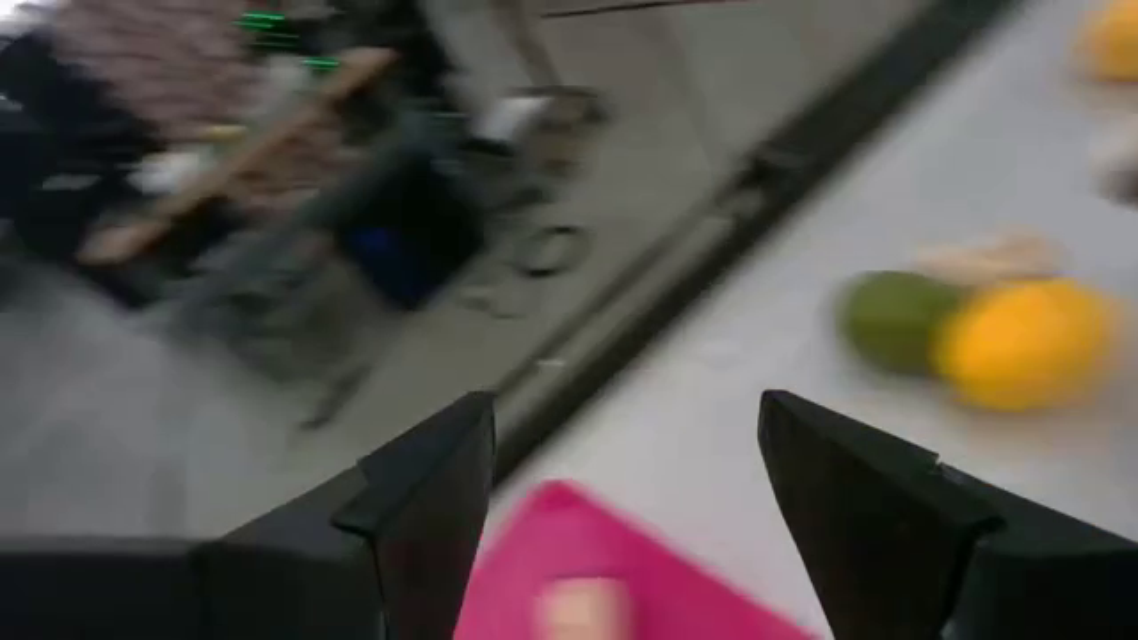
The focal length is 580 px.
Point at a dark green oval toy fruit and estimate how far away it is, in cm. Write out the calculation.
Location: (898, 304)
Opposite edges: (879, 367), (911, 272)
Span in the image = √((911 − 879)² + (367 − 272)²) = 100 px
True span ≈ 4.9 cm
Depth = focal length × true span / span in the image = 580 × 4.9 / 100 = 28.4 cm
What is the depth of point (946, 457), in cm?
25.8
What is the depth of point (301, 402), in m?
2.276
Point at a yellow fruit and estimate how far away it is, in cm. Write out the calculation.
Location: (1028, 340)
Opposite edges: (1027, 281), (1027, 409)
Span in the image = 409 − 281 = 128 px
True span ≈ 5.5 cm
Depth = focal length × true span / span in the image = 580 × 5.5 / 128 = 24.9 cm
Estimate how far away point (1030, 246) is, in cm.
26.7
